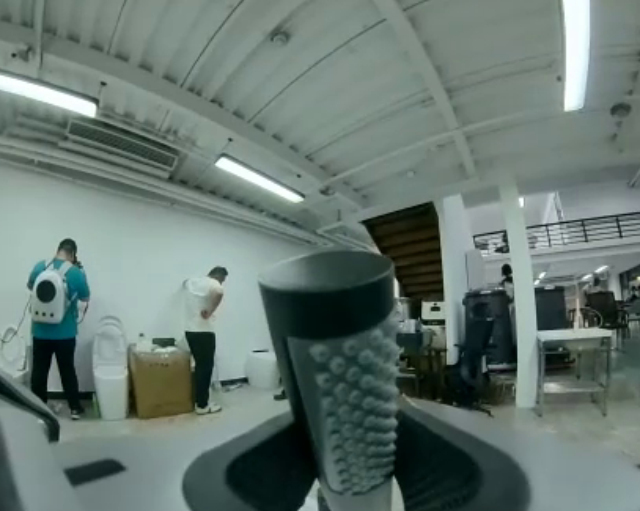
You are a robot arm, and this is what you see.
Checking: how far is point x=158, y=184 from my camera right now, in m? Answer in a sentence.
Point x=158, y=184 is at a depth of 2.77 m.
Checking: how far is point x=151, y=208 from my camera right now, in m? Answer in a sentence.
Point x=151, y=208 is at a depth of 3.02 m.
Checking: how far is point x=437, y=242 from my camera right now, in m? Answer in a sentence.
Point x=437, y=242 is at a depth of 3.88 m.
